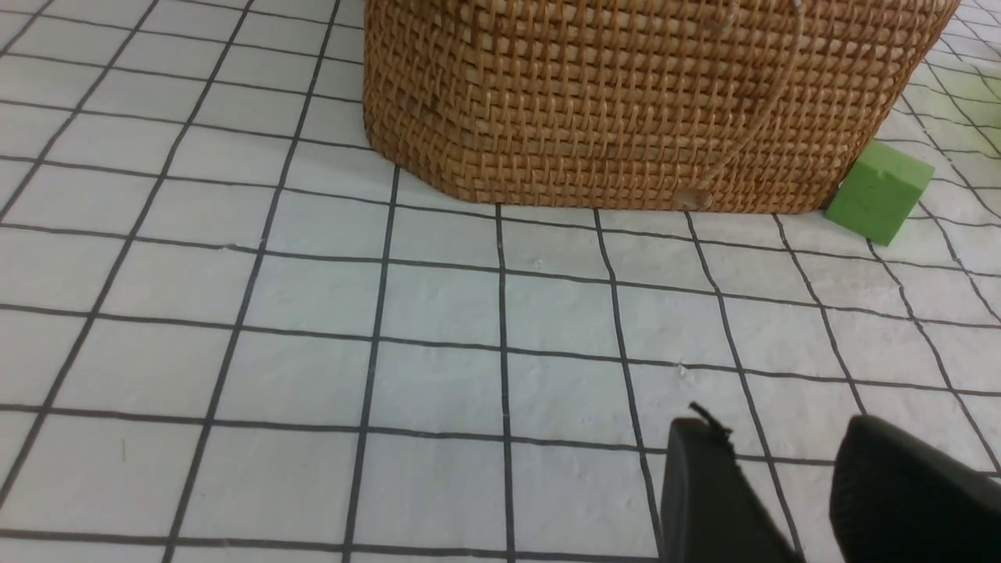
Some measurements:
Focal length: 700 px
Is the green cube small enough across to fit a 0.9 in opening? Yes or no?
No.
How far into the scene is the basket, counting from the camera in inches?
Approximately 11.8 in.
Checking: how far is the green cube from my camera right now in inches?
Approximately 13.8 in.
